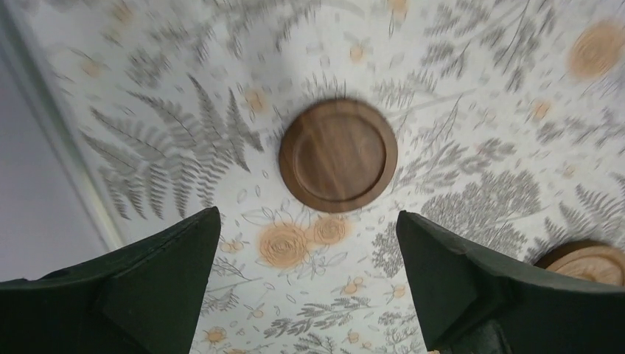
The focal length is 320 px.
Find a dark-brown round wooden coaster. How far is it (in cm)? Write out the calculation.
Location: (337, 158)
Endpoints: (292, 192), (384, 120)
Size in pixels = √((384 − 292)² + (192 − 120)²) = 117 px
Real size ≈ 8.7 cm
Distance = focal length × real size ÷ size in pixels = 320 × 8.7 ÷ 117 = 23.8 cm
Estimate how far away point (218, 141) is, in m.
0.231
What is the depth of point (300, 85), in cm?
22.2
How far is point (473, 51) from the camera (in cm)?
22.4
